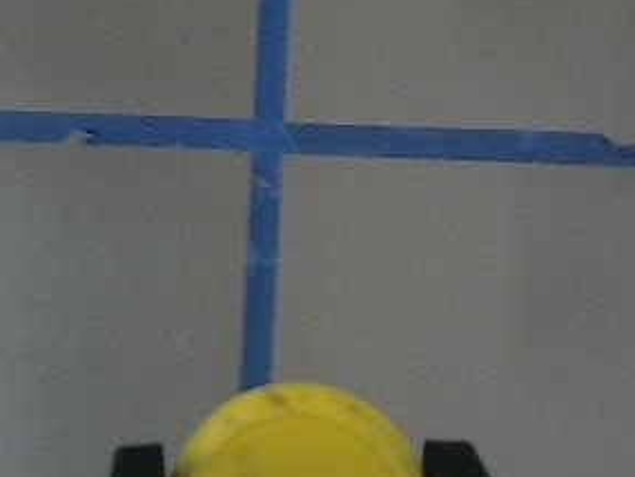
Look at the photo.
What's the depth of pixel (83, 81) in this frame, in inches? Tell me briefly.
Pixel (83, 81) lies at roughly 12.7 inches from the camera.

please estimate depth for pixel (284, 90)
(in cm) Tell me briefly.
The camera sees pixel (284, 90) at a depth of 32.4 centimeters.

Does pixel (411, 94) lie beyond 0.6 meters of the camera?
no

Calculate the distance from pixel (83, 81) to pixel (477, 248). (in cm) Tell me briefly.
The estimated distance from pixel (477, 248) to pixel (83, 81) is 13.5 centimeters.

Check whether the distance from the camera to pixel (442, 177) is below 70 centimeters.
yes

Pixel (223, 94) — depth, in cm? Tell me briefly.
Pixel (223, 94) has a depth from the camera of 32.4 centimeters.

